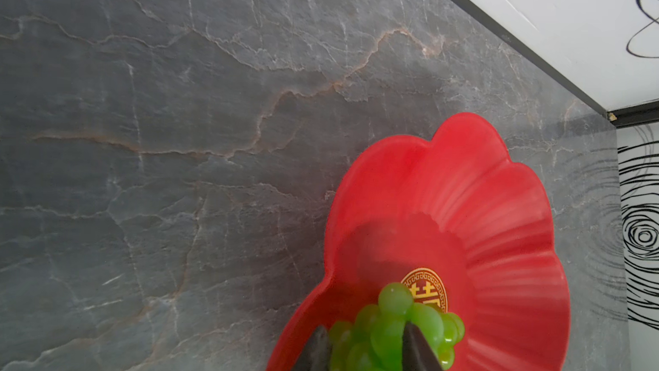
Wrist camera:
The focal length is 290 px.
Give the lateral move that would center the gripper on the red flower-shaped fruit bowl at (x=492, y=202). (Unit: cm) Roughly is fine. Just the number. Use signs: + is left.
=> -10
Determine if the end effector, advanced 30cm along its pointing direction, would still be short of the red flower-shaped fruit bowl at (x=492, y=202). Write 1 for yes and 0 for no.
=> 0
